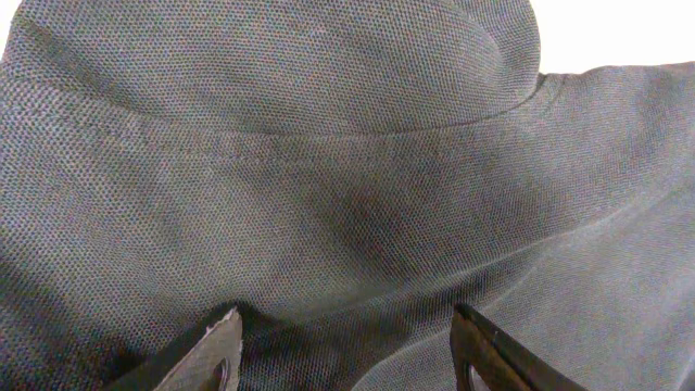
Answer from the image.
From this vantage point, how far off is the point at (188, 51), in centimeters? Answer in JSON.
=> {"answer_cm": 8.6}
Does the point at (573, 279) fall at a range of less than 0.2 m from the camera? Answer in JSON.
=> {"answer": true}
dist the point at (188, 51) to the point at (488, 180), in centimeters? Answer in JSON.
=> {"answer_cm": 9.6}
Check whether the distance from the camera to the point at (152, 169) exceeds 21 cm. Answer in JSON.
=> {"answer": false}
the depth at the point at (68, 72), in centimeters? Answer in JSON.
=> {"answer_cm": 7.9}
